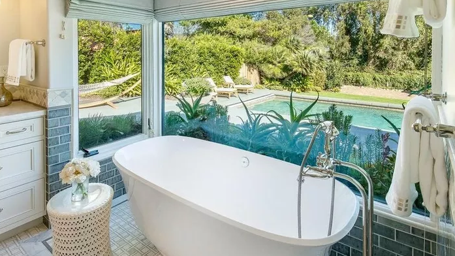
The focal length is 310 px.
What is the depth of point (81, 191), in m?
2.127
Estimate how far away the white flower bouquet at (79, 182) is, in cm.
210.0
